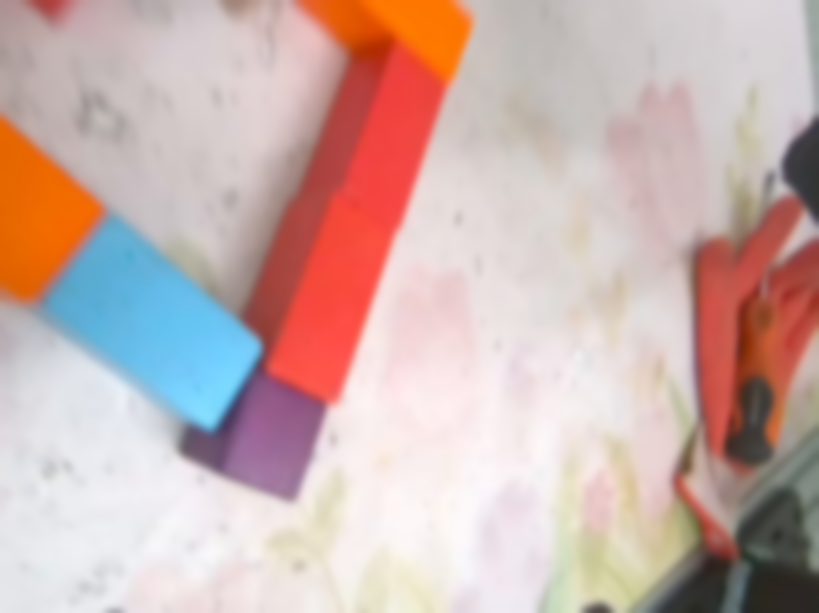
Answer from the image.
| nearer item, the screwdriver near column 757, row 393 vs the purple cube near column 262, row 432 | purple cube |
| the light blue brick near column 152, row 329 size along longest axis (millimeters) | 58 |
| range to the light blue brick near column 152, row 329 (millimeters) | 181 |
